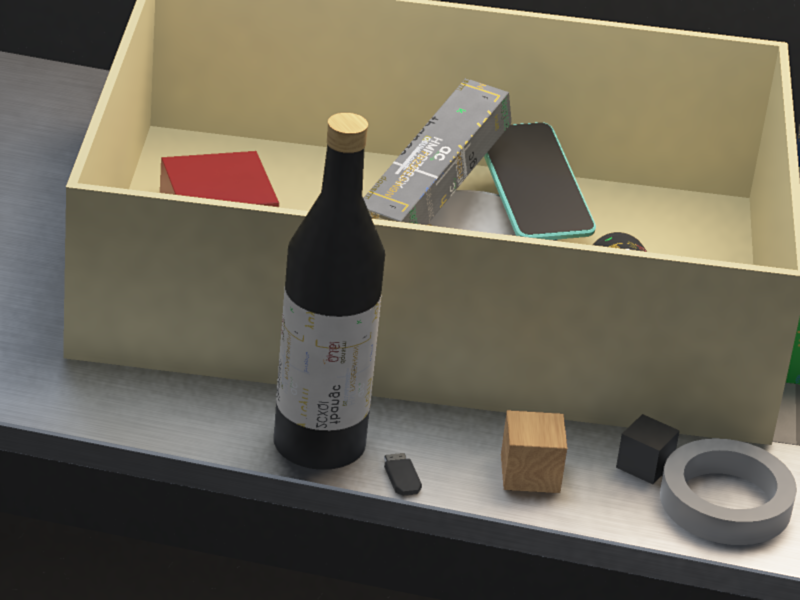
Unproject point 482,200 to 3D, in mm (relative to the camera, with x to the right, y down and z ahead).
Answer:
(76, -92, 2329)

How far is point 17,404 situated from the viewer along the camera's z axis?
6.774ft

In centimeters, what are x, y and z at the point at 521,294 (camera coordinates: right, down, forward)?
(9.9, -0.4, 204.8)

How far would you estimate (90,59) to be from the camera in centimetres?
278.9

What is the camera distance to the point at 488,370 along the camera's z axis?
2093mm

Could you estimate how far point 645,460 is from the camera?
204.4 cm

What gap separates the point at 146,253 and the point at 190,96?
400mm

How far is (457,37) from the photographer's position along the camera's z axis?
7.759 feet

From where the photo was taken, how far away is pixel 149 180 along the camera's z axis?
2.364 metres

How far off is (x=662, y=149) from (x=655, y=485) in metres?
0.469

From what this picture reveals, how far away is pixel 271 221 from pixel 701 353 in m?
0.368

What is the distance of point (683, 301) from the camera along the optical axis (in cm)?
203.9

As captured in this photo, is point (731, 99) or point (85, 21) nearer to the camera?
point (731, 99)

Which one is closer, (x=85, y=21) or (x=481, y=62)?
(x=481, y=62)

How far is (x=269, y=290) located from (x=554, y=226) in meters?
0.326

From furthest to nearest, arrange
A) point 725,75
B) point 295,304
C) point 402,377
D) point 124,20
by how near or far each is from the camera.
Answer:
point 124,20 → point 725,75 → point 402,377 → point 295,304

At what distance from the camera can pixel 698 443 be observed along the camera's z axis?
206.3 centimetres

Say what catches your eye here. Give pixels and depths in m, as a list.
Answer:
- cube (533, 451): 2.006 m
